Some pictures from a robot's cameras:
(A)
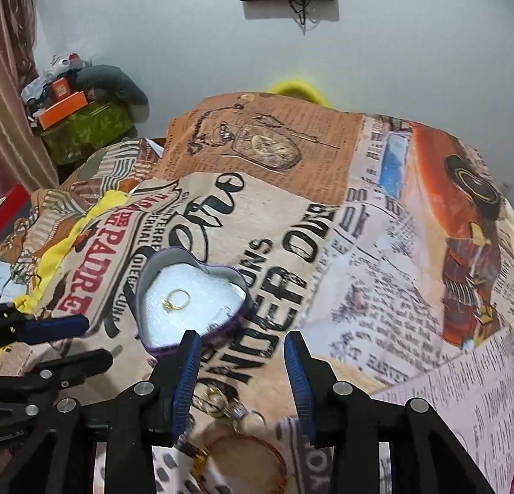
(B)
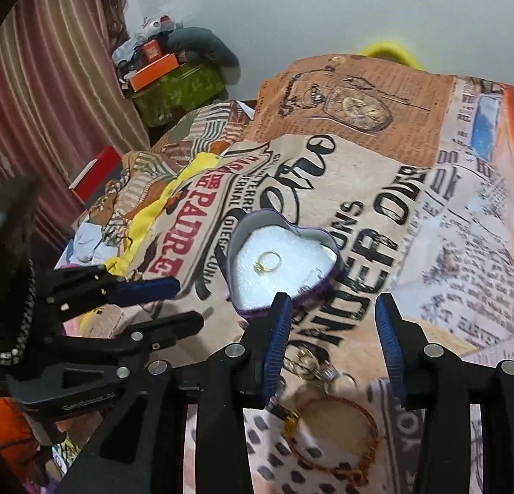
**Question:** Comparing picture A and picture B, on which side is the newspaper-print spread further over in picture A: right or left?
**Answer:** left

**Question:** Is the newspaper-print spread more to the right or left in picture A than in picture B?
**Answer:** left

